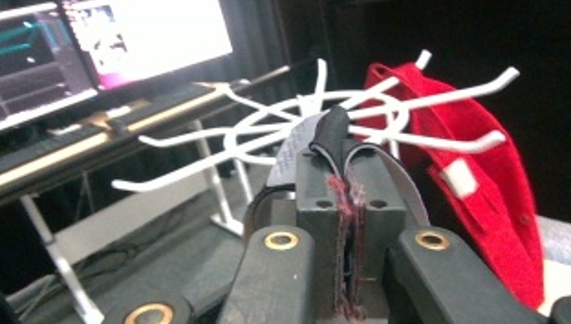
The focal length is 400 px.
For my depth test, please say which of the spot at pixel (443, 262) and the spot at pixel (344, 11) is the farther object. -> The spot at pixel (344, 11).
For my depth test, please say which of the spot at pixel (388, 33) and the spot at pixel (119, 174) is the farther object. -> The spot at pixel (119, 174).
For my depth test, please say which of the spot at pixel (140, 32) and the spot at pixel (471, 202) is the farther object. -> The spot at pixel (140, 32).
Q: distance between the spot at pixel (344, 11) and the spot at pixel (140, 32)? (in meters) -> 0.84 metres.
